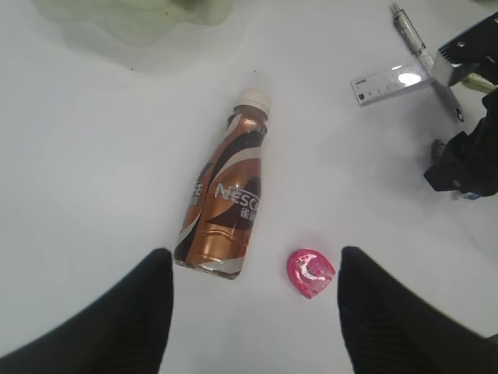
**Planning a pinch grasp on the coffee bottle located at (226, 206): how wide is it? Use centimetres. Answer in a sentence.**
The coffee bottle located at (226, 206) measures 5.2 cm across.

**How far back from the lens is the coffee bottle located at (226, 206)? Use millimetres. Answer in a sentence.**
Looking through the camera, the coffee bottle located at (226, 206) is about 300 mm away.

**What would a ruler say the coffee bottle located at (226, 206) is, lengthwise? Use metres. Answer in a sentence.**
The object referred to as the coffee bottle located at (226, 206) is roughly 0.162 m long.

